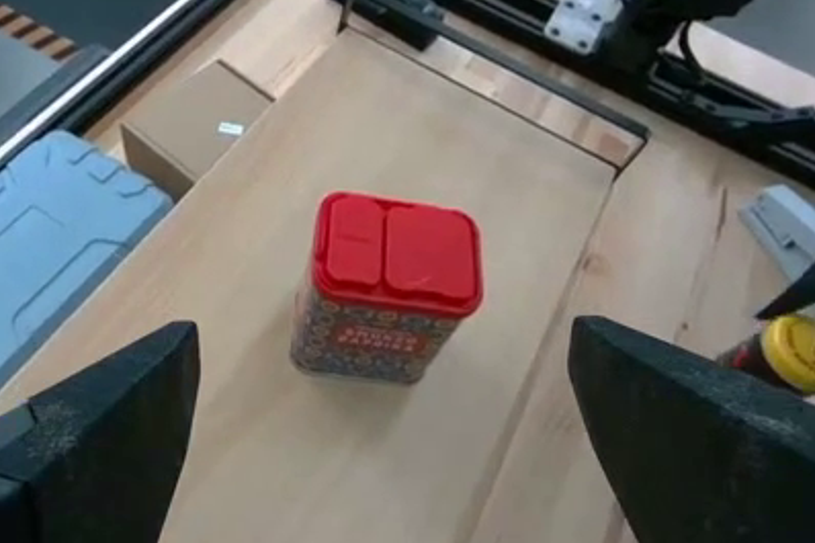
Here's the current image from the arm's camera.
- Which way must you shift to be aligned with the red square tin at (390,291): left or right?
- Right
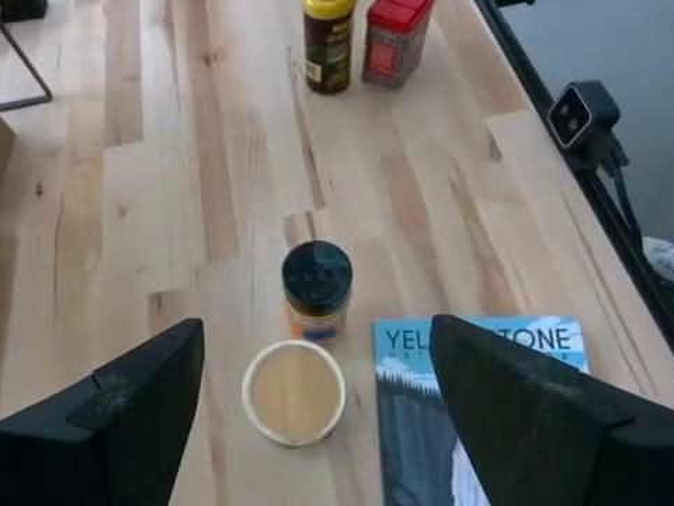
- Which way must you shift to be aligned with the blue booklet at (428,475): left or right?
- Right
